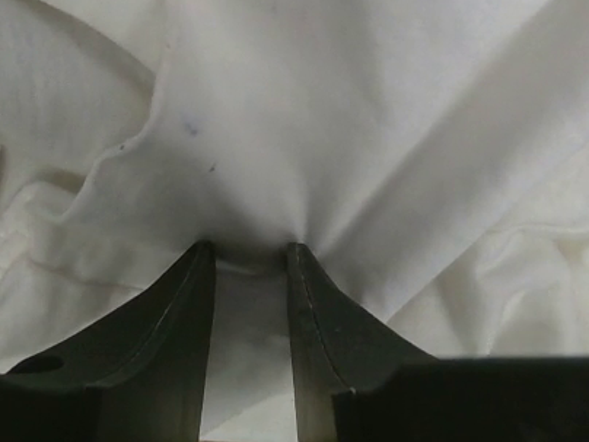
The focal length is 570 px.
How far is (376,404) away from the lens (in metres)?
0.043

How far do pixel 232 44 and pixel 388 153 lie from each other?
4.3 centimetres

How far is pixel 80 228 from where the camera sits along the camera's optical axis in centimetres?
13.4

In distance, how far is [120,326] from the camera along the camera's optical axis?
9.1 centimetres

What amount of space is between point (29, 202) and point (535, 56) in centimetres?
12.0

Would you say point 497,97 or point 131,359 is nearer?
point 131,359

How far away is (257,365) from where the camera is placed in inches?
6.51

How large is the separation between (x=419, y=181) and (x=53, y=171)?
0.087 metres

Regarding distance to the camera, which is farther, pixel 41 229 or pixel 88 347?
pixel 41 229

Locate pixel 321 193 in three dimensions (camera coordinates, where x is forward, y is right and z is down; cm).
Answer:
(13.7, 0.6, -0.7)

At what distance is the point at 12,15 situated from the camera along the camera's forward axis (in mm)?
113

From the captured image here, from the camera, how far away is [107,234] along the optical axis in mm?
137

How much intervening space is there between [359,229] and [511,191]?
37mm

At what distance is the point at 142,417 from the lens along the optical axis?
7.4 cm

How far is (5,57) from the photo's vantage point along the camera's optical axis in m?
0.115

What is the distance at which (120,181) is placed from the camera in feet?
0.418

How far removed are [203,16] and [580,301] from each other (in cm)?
12.4

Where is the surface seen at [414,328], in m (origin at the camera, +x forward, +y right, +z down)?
(0.164, 0.034, 0.030)

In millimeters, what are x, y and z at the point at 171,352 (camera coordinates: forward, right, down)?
(92, -20, 21)

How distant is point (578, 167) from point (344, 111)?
0.063m

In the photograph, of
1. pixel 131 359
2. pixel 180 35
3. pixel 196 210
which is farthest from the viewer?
pixel 196 210

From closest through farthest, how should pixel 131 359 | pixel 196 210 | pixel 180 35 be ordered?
pixel 131 359, pixel 180 35, pixel 196 210

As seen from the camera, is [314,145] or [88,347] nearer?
[88,347]
